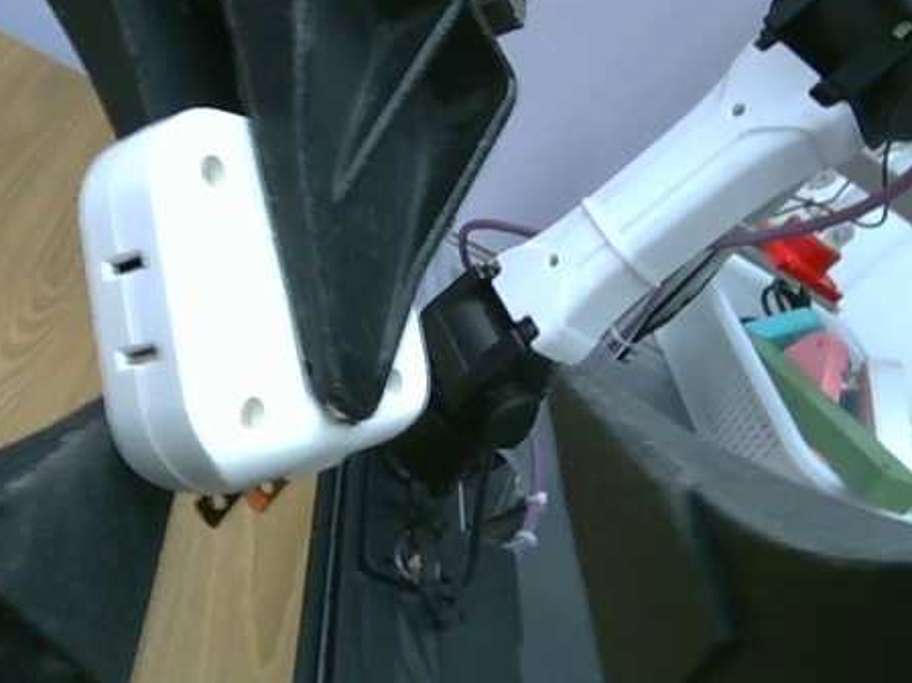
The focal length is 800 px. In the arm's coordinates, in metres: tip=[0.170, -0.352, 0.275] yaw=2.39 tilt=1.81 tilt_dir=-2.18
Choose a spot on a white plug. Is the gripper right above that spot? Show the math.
White plug: at (216, 411)
Spot straight below the gripper: (368, 376)
Error right in the picture ≈ -0.029 m
Error up in the picture ≈ -0.037 m
Picture right, in the arm's axes = (cos(yaw), sin(yaw)) = (cos(2.39), sin(2.39)) = (-0.731, 0.683)
Picture up, in the arm's axes = (-sin(yaw), cos(yaw)) = (-0.683, -0.731)
Move = error right × picture right + error up × picture up = -0.029 × (-0.731, 0.683) + (-0.037) × (-0.683, -0.731) = (0.046, 0.007) m
New position = tip + move = (0.170, -0.352) + (0.046, 0.007) = (0.216, -0.345) m
Length of the move = √(0.046² + 0.007²) = 0.047 m
Lined up (within 0.02 m)? 0.047 ≥ 0.02, so no
